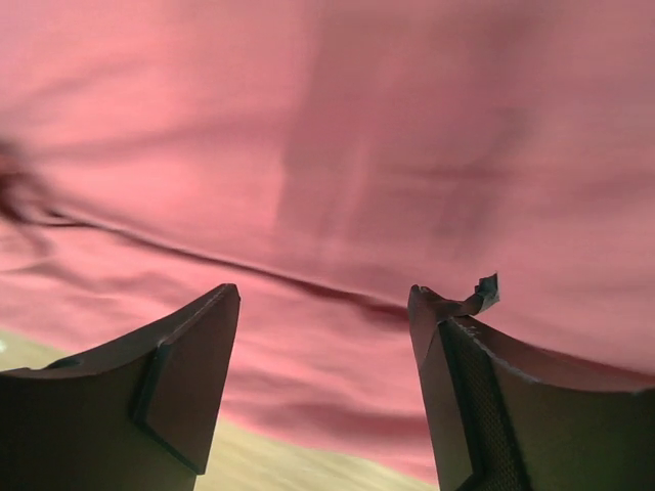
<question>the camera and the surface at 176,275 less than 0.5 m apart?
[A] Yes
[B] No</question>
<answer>[A]</answer>
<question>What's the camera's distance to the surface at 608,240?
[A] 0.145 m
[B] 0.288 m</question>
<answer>[A]</answer>
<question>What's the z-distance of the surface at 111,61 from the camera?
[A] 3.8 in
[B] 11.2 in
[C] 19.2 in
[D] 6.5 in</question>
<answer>[D]</answer>
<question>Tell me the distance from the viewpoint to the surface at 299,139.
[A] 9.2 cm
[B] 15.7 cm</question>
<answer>[B]</answer>
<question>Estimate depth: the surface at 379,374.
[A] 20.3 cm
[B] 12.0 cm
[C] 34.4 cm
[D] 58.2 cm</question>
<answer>[A]</answer>
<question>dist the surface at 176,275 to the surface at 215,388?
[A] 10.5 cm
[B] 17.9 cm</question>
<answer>[A]</answer>
